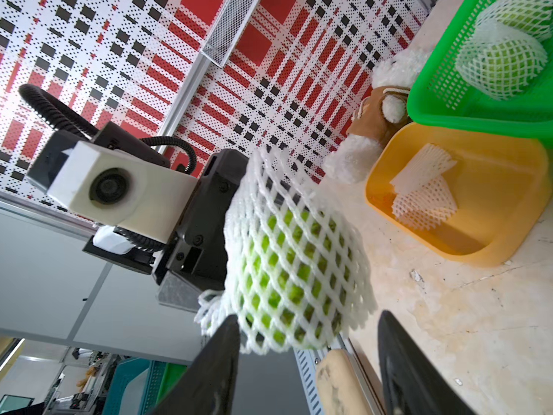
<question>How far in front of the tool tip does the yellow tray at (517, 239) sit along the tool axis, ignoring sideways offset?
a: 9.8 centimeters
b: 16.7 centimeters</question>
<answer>b</answer>
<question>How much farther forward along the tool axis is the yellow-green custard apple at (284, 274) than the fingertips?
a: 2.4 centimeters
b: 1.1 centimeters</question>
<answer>a</answer>
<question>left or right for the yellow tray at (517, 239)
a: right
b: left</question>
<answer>a</answer>
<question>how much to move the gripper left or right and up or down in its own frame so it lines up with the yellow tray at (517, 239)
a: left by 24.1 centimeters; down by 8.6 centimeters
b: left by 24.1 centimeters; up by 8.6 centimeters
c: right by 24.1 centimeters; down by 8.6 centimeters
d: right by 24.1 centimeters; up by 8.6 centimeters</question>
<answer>c</answer>
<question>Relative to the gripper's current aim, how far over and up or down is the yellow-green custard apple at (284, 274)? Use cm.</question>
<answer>Left by 0.9 centimeters; up by 0.4 centimeters</answer>
